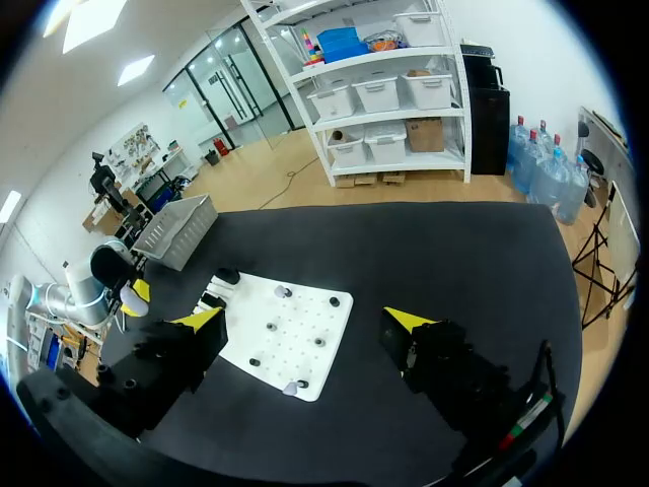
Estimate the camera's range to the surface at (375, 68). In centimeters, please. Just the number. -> 123.3
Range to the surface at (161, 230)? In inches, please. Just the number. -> 27.6
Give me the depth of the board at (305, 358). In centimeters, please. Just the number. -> 24.7
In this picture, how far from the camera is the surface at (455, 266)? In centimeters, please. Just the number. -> 25.1
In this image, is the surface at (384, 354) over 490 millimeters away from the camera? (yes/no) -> no
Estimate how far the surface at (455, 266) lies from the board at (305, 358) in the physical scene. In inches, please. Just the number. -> 9.5
